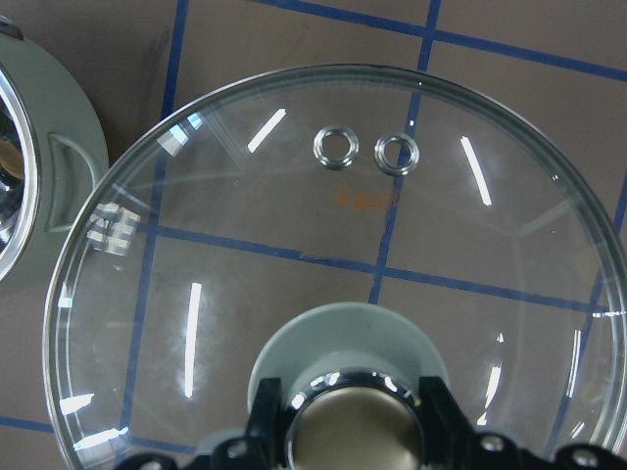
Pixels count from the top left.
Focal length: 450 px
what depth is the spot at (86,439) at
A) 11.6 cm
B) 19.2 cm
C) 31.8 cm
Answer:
B
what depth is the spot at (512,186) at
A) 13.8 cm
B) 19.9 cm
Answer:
B
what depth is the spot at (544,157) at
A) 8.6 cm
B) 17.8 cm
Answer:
B
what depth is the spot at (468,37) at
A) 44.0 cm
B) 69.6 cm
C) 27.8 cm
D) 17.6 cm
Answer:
A
